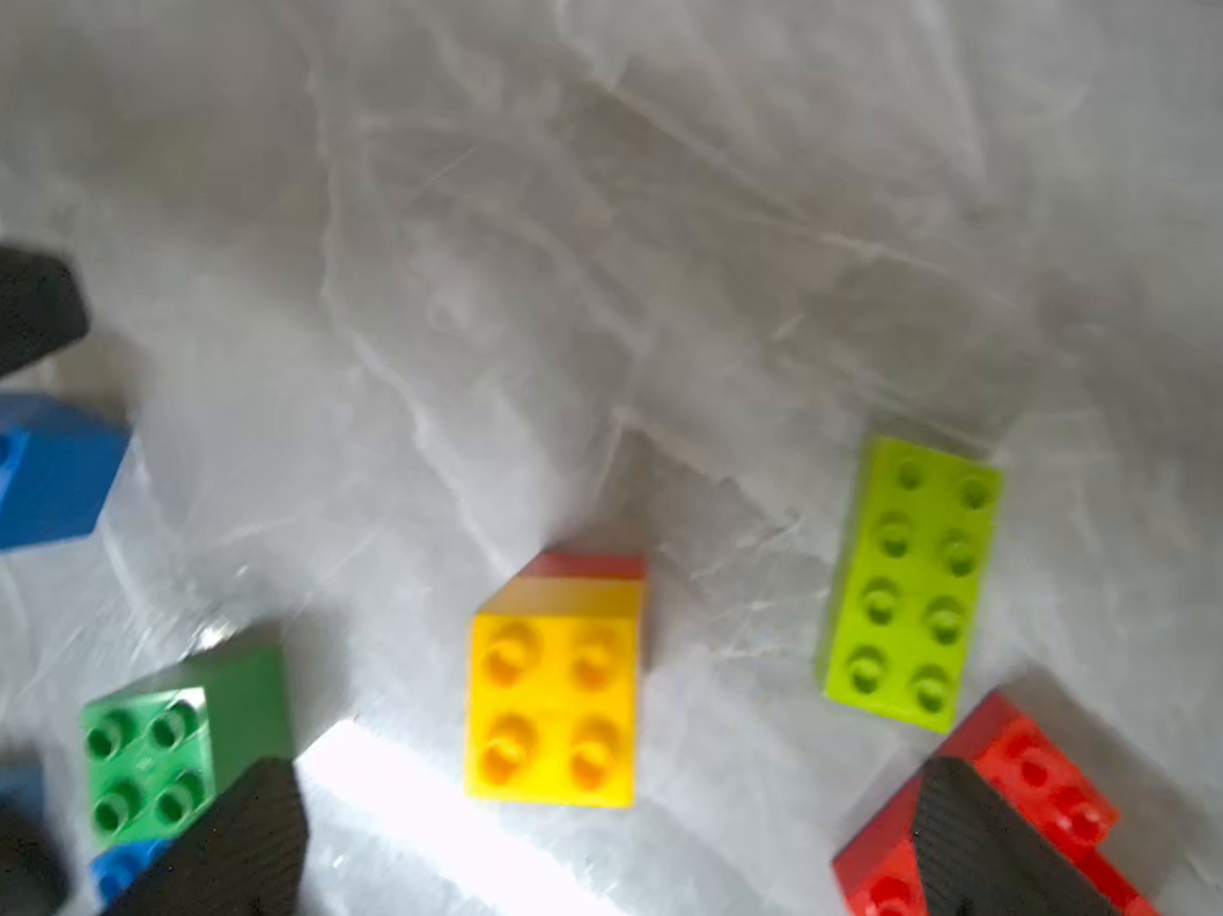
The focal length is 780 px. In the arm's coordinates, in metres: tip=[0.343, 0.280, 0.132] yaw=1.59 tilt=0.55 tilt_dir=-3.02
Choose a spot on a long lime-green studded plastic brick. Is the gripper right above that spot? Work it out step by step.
Long lime-green studded plastic brick: at (925, 519)
Going straight down, the gripper lands at: (629, 671)
Error right in the image ≈ 0.073 m
Error up in the image ≈ 0.021 m
Image right, in the arm's axes = (cos(yaw), sin(yaw)) = (cos(1.59), sin(1.59)) = (-0.019, 1.000)
Image up, in the arm's axes = (-sin(yaw), cos(yaw)) = (-1.000, -0.019)
Move = error right × image right + error up × image up = 0.073 × (-0.019, 1.000) + 0.021 × (-1.000, -0.019) = (-0.022, 0.073) m
New position = tip + move = (0.343, 0.280) + (-0.022, 0.073) = (0.321, 0.353) m
Distance to move = √((-0.022)² + 0.073²) = 0.076 m
Lined up (within 0.02 m)? 0.076 ≥ 0.02, so no
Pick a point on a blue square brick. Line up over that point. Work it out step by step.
Blue square brick: at (6, 466)
Going straight down, the gripper lands at: (629, 671)
Error right in the image ≈ -0.161 m
Error up in the image ≈ 0.031 m
Image right, in the arm's axes = (cos(yaw), sin(yaw)) = (cos(1.59), sin(1.59)) = (-0.019, 1.000)
Image up, in the arm's axes = (-sin(yaw), cos(yaw)) = (-1.000, -0.019)
Move = error right × image right + error up × image up = -0.161 × (-0.019, 1.000) + 0.031 × (-1.000, -0.019) = (-0.028, -0.162) m
New position = tip + move = (0.343, 0.280) + (-0.028, -0.162) = (0.315, 0.118) m
Distance to move = √((-0.028)² + (-0.162)²) = 0.164 m
Lined up before moving (within 0.02 m)? 0.164 ≥ 0.02, so no
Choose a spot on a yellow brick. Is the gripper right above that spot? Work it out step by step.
Yellow brick: at (554, 630)
Going straight down, the gripper lands at: (629, 671)
Error right in the image ≈ -0.014 m
Error up in the image ≈ 0.006 m
Image right, in the arm's axes = (cos(yaw), sin(yaw)) = (cos(1.59), sin(1.59)) = (-0.019, 1.000)
Image up, in the arm's axes = (-sin(yaw), cos(yaw)) = (-1.000, -0.019)
Move = error right × image right + error up × image up = -0.014 × (-0.019, 1.000) + 0.006 × (-1.000, -0.019) = (-0.006, -0.014) m
New position = tip + move = (0.343, 0.280) + (-0.006, -0.014) = (0.337, 0.266) m
Distance to move = √((-0.006)² + (-0.014)²) = 0.015 m
Lined up (within 0.02 m)? 0.015 < 0.02, so yes
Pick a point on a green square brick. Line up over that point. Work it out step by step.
Green square brick: at (176, 737)
Going straight down, the gripper lands at: (629, 671)
Error right in the image ≈ -0.111 m
Error up in the image ≈ -0.029 m
Image right, in the arm's axes = (cos(yaw), sin(yaw)) = (cos(1.59), sin(1.59)) = (-0.019, 1.000)
Image up, in the arm's axes = (-sin(yaw), cos(yaw)) = (-1.000, -0.019)
Move = error right × image right + error up × image up = -0.111 × (-0.019, 1.000) + (-0.029) × (-1.000, -0.019) = (0.031, -0.110) m
New position = tip + move = (0.343, 0.280) + (0.031, -0.110) = (0.374, 0.170) m
Distance to move = √(0.031² + (-0.110)²) = 0.114 m
Lined up before moving (within 0.02 m)? 0.114 ≥ 0.02, so no
